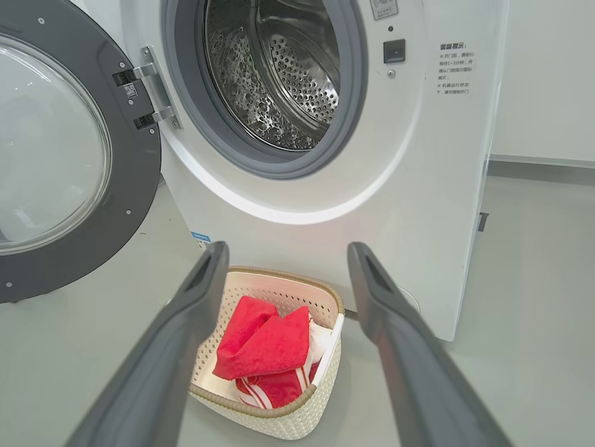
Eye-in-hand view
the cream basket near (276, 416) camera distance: 358 millimetres
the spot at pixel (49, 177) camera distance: 401 millimetres
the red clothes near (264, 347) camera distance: 423 millimetres
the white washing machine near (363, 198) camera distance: 423 millimetres
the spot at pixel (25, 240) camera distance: 390 millimetres
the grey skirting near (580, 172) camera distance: 846 millimetres
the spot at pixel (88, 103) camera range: 424 millimetres
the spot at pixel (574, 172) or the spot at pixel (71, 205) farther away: The spot at pixel (574, 172)
